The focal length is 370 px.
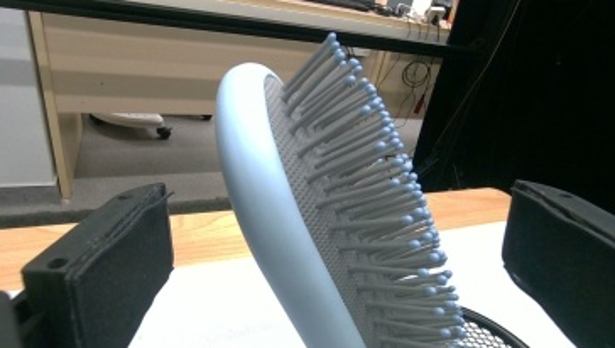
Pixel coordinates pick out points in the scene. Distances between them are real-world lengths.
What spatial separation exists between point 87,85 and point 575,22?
156.8cm

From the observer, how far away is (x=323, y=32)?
1.002m

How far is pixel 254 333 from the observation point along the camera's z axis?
0.254 m

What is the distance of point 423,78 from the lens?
1610mm

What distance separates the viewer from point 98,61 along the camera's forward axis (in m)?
1.108

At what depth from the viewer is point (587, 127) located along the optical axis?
118.7 centimetres

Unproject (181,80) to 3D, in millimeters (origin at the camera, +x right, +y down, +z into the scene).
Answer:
(-429, -319, 1237)

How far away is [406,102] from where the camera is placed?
164.4 centimetres

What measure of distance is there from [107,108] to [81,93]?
8.5cm

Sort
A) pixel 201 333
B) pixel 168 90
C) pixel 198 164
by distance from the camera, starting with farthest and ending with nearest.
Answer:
pixel 198 164 → pixel 168 90 → pixel 201 333

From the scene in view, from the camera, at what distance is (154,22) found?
0.830m

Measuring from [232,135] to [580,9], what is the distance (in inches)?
58.51

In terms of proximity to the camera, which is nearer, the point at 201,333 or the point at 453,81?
the point at 201,333

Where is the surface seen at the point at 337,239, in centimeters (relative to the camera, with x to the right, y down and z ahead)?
(0.6, 1.4, 8.0)

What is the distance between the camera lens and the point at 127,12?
798 mm

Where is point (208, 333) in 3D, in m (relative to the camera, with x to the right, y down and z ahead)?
(-0.068, 0.109, 0.247)

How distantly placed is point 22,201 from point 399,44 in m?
1.324

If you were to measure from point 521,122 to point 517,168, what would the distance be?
17.9cm

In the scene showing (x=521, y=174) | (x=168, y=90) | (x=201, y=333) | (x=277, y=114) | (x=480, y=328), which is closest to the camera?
(x=277, y=114)

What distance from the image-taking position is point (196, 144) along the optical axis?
5.878ft

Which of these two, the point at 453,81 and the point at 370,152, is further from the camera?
the point at 453,81

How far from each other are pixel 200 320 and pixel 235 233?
123 millimetres

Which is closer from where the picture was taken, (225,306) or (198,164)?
(225,306)
